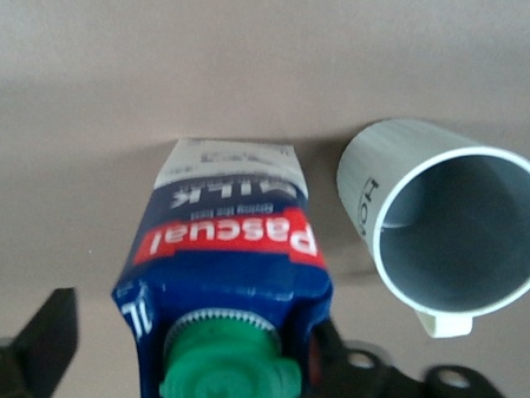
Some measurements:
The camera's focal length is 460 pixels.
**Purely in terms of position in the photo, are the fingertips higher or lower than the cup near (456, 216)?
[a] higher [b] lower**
b

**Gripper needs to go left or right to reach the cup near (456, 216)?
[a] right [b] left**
a

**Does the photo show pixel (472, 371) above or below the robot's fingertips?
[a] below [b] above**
a

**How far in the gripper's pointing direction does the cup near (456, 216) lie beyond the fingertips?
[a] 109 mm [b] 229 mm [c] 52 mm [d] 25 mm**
a

